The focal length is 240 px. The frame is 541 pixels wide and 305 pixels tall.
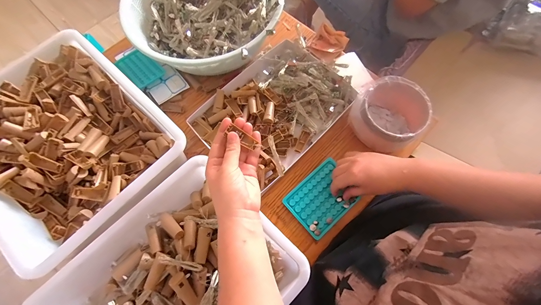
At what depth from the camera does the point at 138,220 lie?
0.39 meters

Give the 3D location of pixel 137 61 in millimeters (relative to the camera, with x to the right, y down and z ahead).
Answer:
(-313, -214, 565)

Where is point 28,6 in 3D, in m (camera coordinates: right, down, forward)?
(-1.426, -0.859, 1.422)

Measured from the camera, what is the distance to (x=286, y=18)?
2.055 ft

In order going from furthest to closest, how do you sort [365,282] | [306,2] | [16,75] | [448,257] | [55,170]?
[306,2] → [16,75] → [55,170] → [365,282] → [448,257]

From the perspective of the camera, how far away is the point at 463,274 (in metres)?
0.21

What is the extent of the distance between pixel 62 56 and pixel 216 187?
1.431 ft

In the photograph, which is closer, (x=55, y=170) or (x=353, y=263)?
(x=353, y=263)

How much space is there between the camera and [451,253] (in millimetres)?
242

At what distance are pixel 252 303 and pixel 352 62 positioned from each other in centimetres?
53.4

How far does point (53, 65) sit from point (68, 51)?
0.140 ft

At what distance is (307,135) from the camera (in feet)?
1.60

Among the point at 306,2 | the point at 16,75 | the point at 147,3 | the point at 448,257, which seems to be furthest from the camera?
the point at 306,2

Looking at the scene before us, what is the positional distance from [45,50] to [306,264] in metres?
0.61

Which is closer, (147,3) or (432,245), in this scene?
(432,245)

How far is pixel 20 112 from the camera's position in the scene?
42.9 cm

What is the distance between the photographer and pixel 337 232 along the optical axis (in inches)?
17.29

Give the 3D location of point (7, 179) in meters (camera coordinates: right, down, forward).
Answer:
(-0.421, 0.044, 0.386)

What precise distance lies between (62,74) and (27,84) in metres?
0.07

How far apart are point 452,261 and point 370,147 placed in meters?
0.27

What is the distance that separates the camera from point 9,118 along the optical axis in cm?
42.5

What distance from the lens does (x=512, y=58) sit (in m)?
0.63

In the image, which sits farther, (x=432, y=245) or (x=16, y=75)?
(x=16, y=75)
